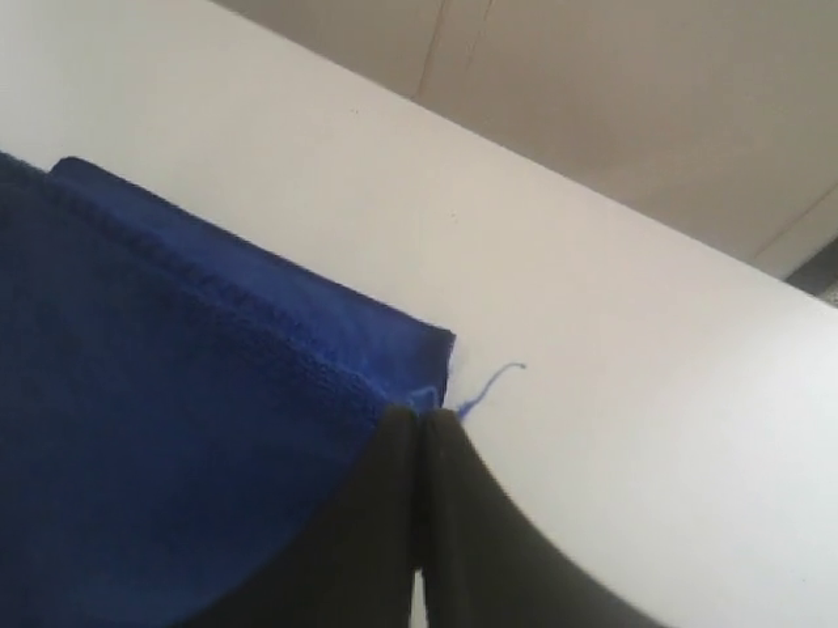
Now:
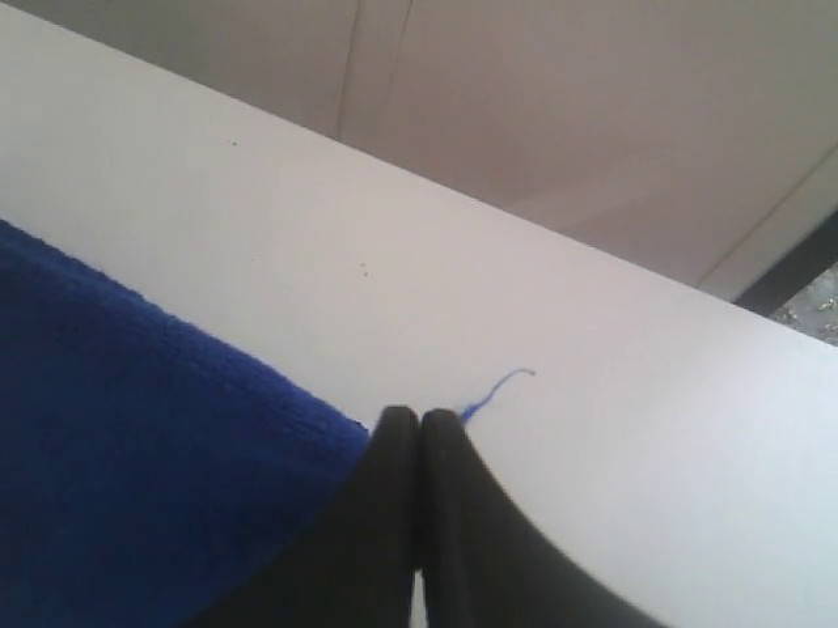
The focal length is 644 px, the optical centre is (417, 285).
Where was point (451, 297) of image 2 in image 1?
[519, 253]
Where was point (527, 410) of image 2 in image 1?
[573, 342]
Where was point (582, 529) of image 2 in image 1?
[609, 429]
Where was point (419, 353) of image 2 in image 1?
[492, 293]
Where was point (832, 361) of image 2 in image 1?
out of view
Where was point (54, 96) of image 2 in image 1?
[219, 78]
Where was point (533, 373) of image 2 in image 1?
[581, 315]
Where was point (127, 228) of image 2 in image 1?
[277, 184]
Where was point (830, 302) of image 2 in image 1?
out of view
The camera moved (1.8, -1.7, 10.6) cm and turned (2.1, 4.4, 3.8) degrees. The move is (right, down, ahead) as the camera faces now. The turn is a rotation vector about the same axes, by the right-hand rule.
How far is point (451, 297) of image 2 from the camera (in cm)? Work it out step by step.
Match in image 1: (519, 253)
Lens distortion: small
Without the rotation = (519, 253) rotated by (-2.1, -4.4, -3.8) degrees = (467, 272)
Disparity in y = 272 − 297 = -25 px
Pixels from centre = 272 − 285 = -13 px
Depth = (focal length × move down − pixels from centre × move ahead) ÷ disparity = (644 × (-1.7) − (-13) × 10.6) ÷ (-25) = (-1094.8 − (-137.8)) ÷ (-25) = -957 ÷ (-25) = 38.3 cm
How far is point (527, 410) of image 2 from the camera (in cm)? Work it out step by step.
Match in image 1: (573, 342)
Lens distortion: small
Without the rotation = (573, 342) rotated by (-2.1, -4.4, -3.8) degrees = (526, 356)
Disparity in y = 356 − 410 = -54 px
Pixels from centre = 356 − 285 = 71 px
Depth = (focal length × move down − pixels from centre × move ahead) ÷ disparity = (644 × (-1.7) − 71 × 10.6) ÷ (-54) = (-1094.8 − 752.6) ÷ (-54) = -1847.4 ÷ (-54) = 34.2 cm
